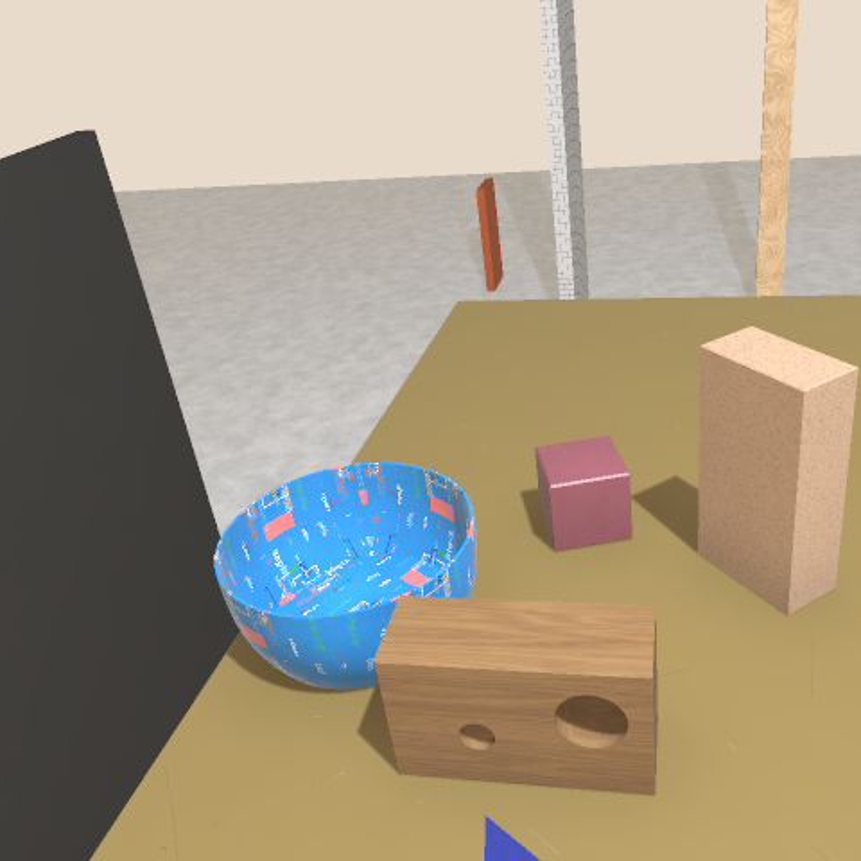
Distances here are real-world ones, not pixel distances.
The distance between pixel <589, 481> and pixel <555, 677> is 6.4 in.
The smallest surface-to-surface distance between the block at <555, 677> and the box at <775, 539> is 3.7 in.
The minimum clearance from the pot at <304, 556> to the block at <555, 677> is 0.3 in.
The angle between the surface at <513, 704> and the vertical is 0°.
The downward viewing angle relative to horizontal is 29°.
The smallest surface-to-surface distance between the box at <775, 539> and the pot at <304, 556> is 4.7 in.
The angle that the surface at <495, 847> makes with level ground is 57°.
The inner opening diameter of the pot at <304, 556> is 4.9 in.
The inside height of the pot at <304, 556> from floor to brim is 2.1 in.
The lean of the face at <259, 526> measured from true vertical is 3°.
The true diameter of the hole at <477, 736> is 0.6 in.
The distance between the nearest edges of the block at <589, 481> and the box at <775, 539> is 1.5 in.
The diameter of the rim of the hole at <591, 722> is 1.1 in.
